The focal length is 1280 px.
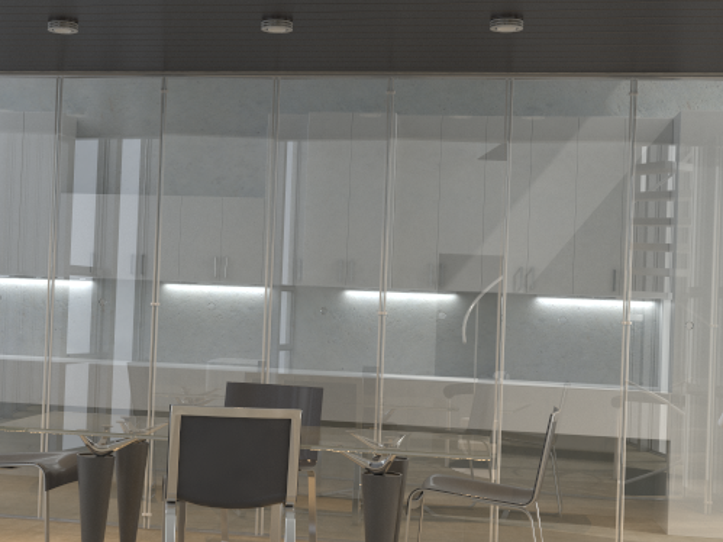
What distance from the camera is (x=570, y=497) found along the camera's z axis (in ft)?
23.9

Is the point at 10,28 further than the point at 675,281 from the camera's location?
No

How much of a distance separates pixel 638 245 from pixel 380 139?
153 centimetres

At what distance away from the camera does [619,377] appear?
7.25m

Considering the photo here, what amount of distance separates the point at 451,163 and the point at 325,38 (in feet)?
4.15

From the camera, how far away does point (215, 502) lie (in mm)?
5260

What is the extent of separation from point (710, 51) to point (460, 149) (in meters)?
1.45

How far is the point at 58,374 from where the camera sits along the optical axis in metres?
7.57

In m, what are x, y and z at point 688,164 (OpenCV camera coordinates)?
(1.77, -0.58, 7.28)

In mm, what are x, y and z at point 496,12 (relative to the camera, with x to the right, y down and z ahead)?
(597, -1160, 5877)

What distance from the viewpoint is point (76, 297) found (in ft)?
24.8

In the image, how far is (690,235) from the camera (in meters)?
7.27

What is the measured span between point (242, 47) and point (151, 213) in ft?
4.24

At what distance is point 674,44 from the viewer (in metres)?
6.50

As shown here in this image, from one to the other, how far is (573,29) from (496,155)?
4.29 feet

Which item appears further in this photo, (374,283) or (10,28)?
(374,283)

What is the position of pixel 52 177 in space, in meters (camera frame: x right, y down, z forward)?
(-1.86, -0.57, 7.62)

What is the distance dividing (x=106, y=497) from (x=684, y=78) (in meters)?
3.92

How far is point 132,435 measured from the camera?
5.69 meters

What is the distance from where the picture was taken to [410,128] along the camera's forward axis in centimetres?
740
